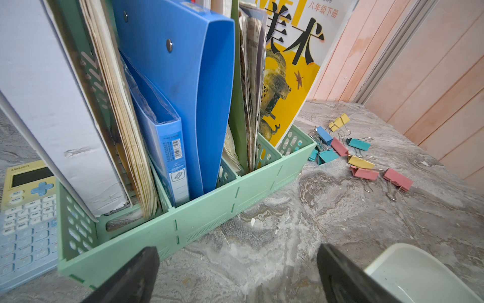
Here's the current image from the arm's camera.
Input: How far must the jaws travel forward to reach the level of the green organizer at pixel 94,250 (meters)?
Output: 0.022
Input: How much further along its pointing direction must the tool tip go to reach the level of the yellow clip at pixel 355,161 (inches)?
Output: 11.1
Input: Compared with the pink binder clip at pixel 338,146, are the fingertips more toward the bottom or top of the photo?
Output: Bottom
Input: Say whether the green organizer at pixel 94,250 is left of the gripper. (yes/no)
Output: Yes
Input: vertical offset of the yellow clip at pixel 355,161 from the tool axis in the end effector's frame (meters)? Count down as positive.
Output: 0.102
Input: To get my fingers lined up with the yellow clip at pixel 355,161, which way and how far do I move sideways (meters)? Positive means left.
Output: -0.273
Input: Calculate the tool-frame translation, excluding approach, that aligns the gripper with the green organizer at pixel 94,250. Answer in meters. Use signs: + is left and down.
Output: (0.108, 0.030)
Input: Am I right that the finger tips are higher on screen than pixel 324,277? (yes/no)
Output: Yes
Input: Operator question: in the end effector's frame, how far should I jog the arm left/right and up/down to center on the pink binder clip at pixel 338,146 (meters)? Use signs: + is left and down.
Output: (-0.254, 0.087)
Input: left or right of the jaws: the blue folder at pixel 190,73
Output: left
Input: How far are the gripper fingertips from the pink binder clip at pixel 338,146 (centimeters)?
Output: 42.3
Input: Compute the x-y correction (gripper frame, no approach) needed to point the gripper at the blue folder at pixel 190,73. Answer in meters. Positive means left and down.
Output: (0.030, -0.083)
